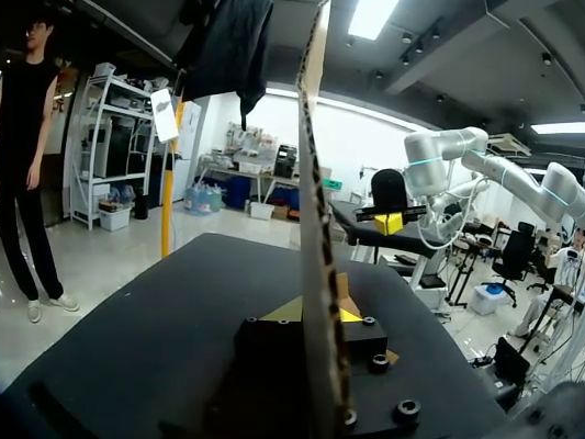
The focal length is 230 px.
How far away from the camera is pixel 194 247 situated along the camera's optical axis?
0.625m

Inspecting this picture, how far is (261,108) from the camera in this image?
4667 millimetres

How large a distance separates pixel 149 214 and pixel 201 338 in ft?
11.290

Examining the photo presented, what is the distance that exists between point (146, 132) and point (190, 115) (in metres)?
1.125

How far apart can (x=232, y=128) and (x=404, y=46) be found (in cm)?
381.3

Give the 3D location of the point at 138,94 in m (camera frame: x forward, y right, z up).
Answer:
(2.229, -2.066, 1.599)

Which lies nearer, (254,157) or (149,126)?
(149,126)

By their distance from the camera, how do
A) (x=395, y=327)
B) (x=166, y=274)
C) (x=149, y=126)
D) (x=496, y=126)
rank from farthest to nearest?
1. (x=496, y=126)
2. (x=149, y=126)
3. (x=166, y=274)
4. (x=395, y=327)

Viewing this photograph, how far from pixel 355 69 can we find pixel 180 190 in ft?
13.588

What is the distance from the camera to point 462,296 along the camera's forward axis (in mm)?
2156

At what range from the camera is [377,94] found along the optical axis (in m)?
4.060

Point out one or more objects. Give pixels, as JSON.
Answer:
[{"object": "lid", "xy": [312, 175]}]

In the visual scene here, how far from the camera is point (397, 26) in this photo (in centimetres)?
207.1

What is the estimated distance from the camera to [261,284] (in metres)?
0.509

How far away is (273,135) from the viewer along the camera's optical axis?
4738 millimetres

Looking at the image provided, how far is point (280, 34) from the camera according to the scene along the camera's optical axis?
2946mm

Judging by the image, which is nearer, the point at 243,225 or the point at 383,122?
the point at 243,225

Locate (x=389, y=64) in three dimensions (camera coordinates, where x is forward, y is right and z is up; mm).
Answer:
(3176, 1658, 2765)
